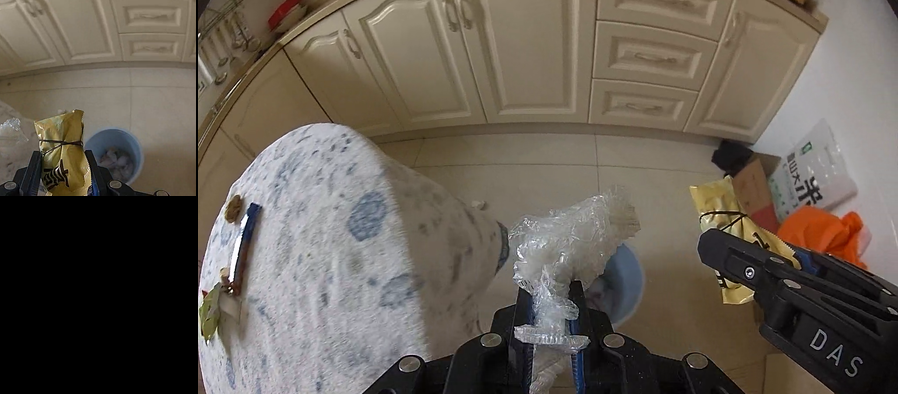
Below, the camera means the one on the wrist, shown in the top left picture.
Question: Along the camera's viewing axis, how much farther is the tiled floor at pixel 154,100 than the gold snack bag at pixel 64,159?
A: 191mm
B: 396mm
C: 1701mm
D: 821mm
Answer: D

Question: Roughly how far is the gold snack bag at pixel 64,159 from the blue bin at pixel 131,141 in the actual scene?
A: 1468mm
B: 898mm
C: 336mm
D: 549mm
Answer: D

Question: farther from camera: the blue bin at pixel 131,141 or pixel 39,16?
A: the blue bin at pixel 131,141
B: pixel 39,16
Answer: B

